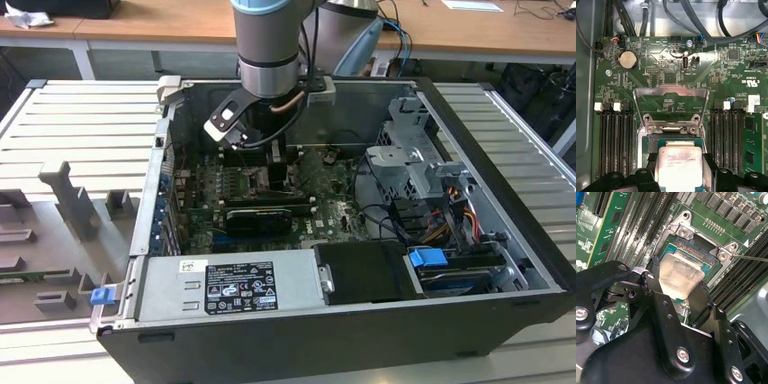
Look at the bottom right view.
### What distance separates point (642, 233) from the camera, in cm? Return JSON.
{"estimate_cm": 15}

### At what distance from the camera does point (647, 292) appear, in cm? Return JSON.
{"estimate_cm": 10}

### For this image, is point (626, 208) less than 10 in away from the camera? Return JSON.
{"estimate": true}

